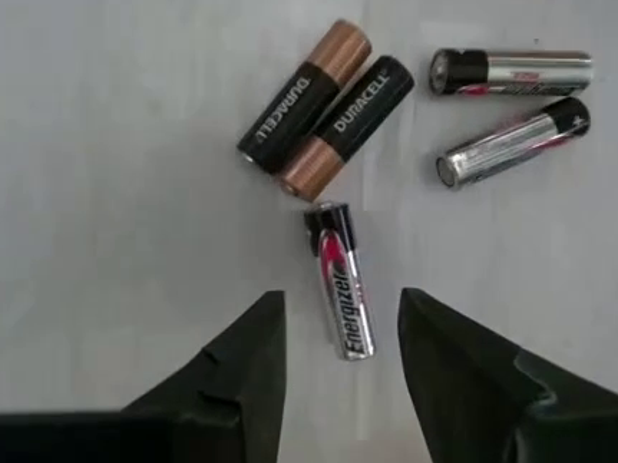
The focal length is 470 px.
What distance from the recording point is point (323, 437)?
0.160 metres

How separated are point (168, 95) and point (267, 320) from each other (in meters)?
0.085

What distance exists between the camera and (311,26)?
14.5 centimetres

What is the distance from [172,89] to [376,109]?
0.060 m

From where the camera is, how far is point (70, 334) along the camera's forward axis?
0.141 m

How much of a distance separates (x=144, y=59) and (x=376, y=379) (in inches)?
4.96

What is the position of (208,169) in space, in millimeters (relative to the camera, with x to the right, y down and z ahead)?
(-31, -19, 144)

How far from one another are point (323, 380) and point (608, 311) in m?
0.110

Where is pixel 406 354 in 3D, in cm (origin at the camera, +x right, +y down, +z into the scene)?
(2.1, 2.7, 10.1)

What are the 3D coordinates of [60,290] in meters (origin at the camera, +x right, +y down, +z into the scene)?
(-0.075, 0.018, 0.140)

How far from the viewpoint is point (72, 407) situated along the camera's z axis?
0.471 ft

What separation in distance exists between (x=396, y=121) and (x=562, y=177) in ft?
0.211

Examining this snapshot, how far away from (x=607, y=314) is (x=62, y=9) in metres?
0.208

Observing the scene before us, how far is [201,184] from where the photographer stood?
0.473ft

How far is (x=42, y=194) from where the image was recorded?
0.136 metres

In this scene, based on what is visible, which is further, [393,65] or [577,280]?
[577,280]

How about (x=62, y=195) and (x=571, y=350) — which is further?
(x=571, y=350)

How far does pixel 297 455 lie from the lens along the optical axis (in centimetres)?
15.9

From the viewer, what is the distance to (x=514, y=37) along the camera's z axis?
0.158 metres

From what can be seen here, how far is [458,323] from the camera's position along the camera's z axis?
0.089 meters
